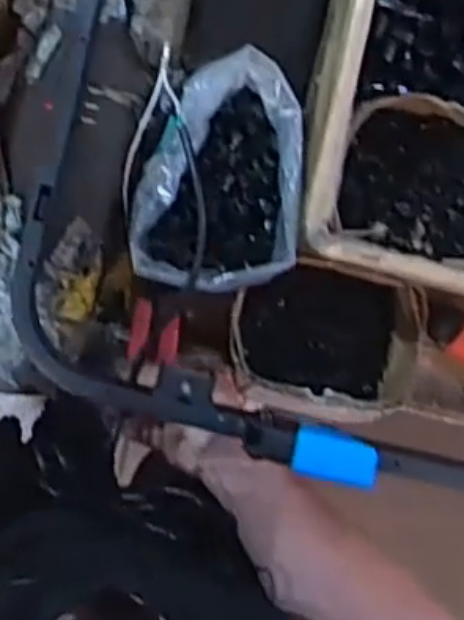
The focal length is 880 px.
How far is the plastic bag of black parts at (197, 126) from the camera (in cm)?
68.0
